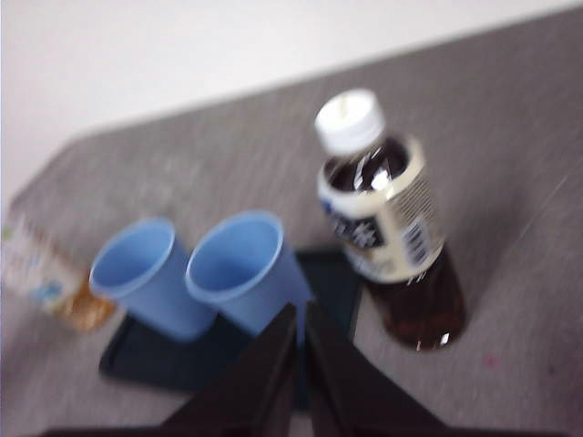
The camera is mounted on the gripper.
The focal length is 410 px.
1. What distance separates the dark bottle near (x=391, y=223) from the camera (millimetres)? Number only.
197
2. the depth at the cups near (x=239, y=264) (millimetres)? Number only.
359
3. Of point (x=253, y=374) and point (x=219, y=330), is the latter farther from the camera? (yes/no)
yes
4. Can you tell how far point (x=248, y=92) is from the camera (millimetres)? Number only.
775
